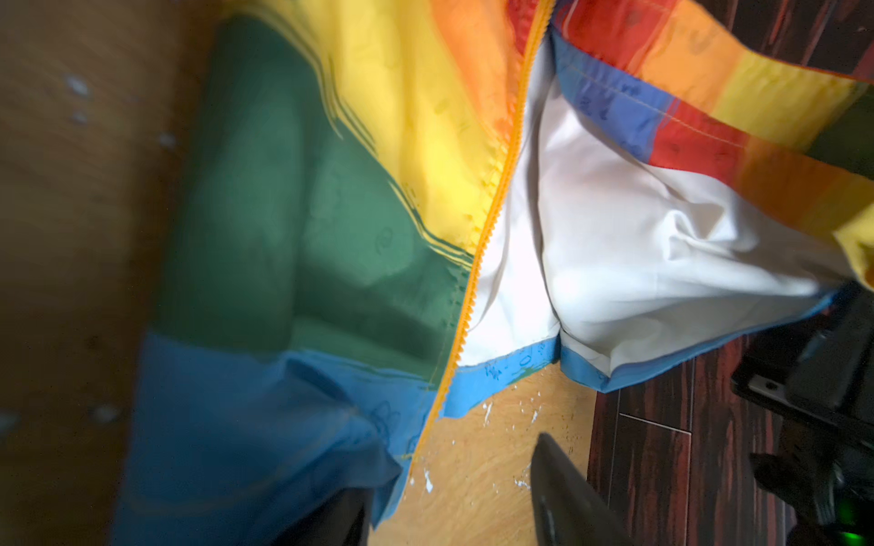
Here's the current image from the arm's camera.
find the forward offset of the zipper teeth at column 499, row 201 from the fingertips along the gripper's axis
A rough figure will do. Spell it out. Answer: three inches
